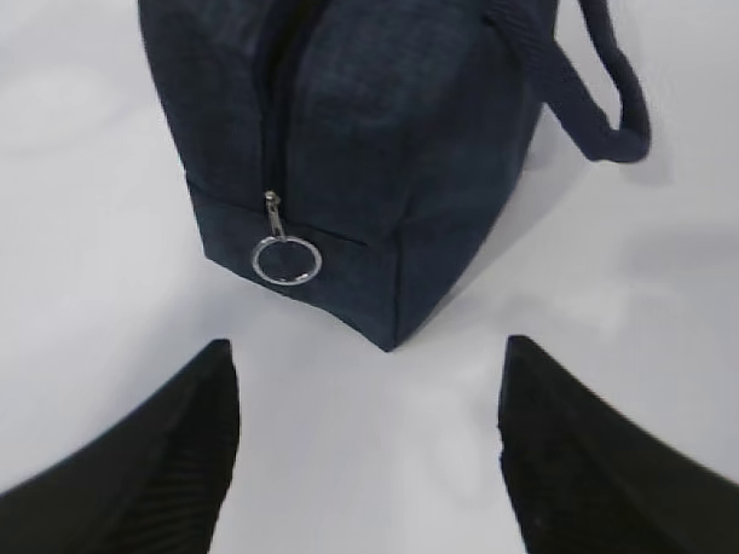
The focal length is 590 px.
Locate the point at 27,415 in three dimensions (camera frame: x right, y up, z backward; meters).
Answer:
(-0.204, -0.083, -0.361)

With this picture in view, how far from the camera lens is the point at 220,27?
197 mm

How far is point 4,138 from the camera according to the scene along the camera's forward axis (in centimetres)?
54.3

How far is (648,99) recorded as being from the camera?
0.38 meters

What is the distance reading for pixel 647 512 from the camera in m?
0.07

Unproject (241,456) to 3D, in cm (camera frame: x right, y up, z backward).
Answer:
(-6.6, -9.3, -31.3)

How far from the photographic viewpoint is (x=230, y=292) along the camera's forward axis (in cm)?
37.6

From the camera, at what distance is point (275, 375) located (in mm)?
334

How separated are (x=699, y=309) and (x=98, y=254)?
37.9 centimetres

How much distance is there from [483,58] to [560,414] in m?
0.14

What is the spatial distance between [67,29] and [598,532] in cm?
73.2

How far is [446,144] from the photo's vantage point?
20.9 centimetres

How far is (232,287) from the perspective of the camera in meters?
0.38

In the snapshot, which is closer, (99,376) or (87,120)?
(99,376)

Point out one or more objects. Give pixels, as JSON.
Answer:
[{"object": "loop handle", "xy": [598, 87]}]

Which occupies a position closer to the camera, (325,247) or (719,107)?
(325,247)

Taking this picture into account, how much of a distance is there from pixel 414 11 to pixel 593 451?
151 mm

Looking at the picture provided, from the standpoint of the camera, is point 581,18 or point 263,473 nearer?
point 263,473
